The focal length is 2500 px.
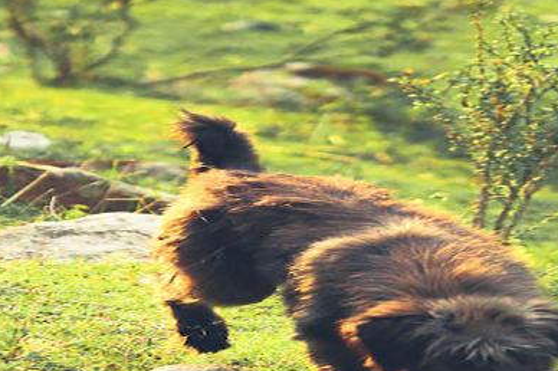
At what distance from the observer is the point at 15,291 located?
12954 mm

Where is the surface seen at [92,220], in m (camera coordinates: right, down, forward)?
(-1.17, 0.22, 15.67)

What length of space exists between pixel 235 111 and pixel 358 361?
11942 mm

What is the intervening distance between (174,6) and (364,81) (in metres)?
5.84

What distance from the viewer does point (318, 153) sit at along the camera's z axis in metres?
20.1

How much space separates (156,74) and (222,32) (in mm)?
2576

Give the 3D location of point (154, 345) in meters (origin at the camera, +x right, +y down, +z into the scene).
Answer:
(-0.60, 0.77, 12.04)

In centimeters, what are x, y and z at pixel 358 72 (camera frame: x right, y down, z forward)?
(76, -108, 2396)

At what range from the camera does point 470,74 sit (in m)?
15.4

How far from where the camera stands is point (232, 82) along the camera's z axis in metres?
23.8

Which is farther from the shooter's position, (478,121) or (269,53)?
(269,53)

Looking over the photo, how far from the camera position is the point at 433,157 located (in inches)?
801

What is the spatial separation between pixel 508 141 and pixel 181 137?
2627 mm

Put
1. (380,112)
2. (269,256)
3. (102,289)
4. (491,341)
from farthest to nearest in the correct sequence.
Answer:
(380,112), (102,289), (269,256), (491,341)

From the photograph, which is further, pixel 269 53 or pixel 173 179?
pixel 269 53

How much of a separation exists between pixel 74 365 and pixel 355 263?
135 cm

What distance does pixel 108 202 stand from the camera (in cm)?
1685

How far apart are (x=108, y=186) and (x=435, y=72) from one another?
6.84 meters

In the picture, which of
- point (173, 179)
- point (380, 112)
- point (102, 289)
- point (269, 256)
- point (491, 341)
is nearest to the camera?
point (491, 341)

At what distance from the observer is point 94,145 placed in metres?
19.7

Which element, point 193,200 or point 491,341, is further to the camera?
point 193,200

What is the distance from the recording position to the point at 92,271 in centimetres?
1426

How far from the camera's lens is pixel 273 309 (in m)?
14.0
